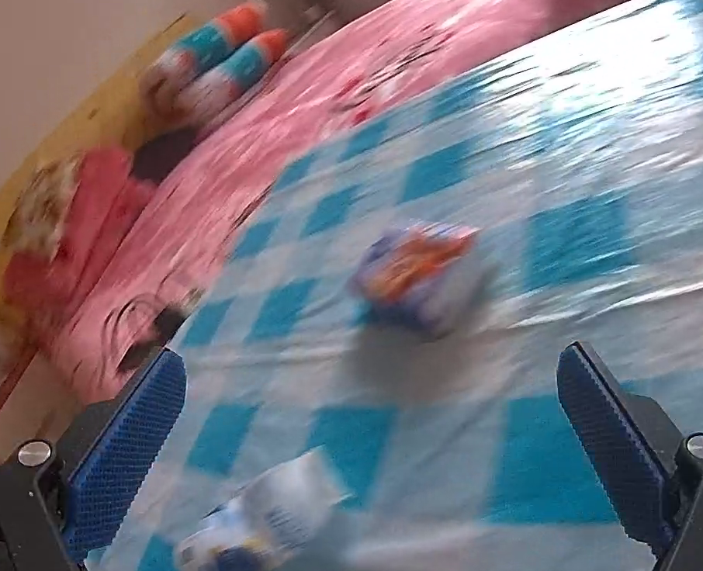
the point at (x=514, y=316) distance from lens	22.4 centimetres
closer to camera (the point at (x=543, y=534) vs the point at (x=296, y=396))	the point at (x=543, y=534)
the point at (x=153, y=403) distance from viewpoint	10.0 centimetres
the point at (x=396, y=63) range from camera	95.4 centimetres
